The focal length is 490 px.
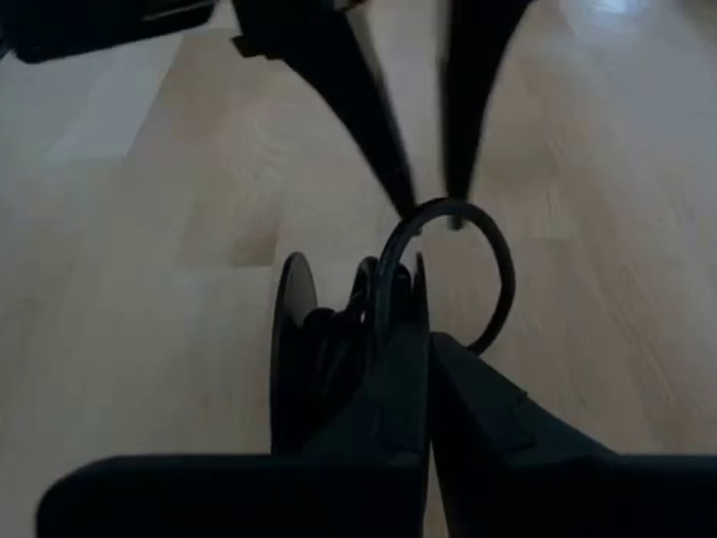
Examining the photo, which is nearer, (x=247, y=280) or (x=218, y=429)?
(x=218, y=429)

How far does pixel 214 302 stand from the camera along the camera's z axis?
0.194 m

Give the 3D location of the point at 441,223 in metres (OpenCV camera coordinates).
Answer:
(0.036, -0.020, 0.211)

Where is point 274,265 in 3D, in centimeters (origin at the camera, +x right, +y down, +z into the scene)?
(-3.5, -0.1, 20.3)

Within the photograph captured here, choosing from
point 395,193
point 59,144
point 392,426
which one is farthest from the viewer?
point 59,144

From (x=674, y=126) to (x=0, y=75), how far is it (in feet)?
1.310

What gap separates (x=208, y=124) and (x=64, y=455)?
17.7cm

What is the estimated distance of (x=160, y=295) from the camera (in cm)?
19.8

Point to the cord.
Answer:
(453, 269)

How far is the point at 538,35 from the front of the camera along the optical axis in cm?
30.8

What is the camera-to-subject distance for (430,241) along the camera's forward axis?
20.6 cm

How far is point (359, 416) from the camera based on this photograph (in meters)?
0.068

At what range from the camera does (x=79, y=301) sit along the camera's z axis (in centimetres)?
20.0

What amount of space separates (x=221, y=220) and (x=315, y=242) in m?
0.047

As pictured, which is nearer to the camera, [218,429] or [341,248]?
[218,429]

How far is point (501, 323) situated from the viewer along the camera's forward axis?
6.86 inches

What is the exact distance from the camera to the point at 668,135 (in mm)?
239

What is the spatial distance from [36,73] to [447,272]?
296 millimetres
